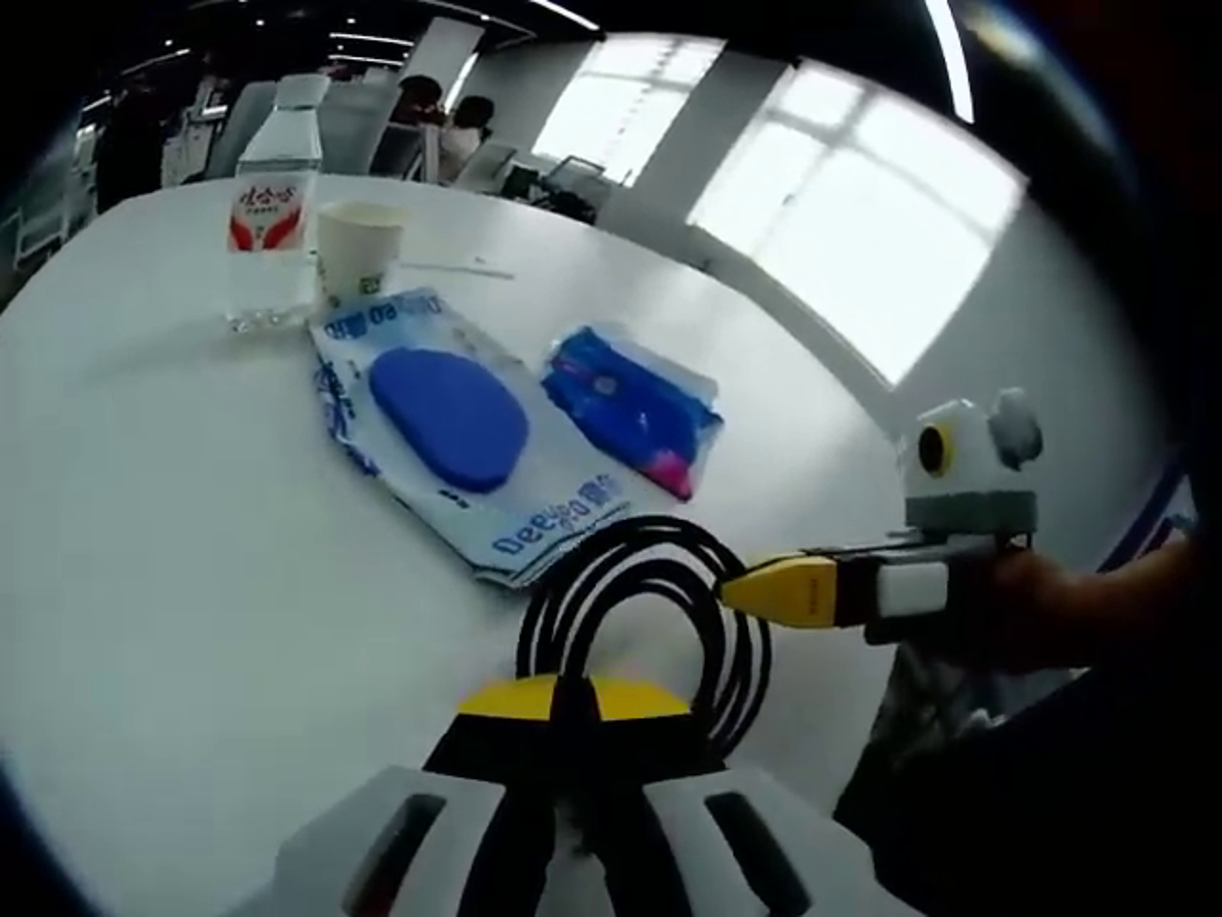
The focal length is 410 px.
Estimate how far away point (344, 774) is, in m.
0.096
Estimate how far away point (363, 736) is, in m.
0.110
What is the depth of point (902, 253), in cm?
145.8
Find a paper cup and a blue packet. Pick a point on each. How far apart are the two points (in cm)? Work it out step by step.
Paper cup: pixel (358, 234), depth ≈ 18.7 cm
Blue packet: pixel (634, 411), depth ≈ 29.4 cm
Difference in the image plane ≈ 20.7 cm
Depth difference = 29.4 - 18.7 = 10.7 cm
Straight-line distance = √(difference in the image plane² + depth difference²) = √(20.7² + 10.7²) = 23.3 cm
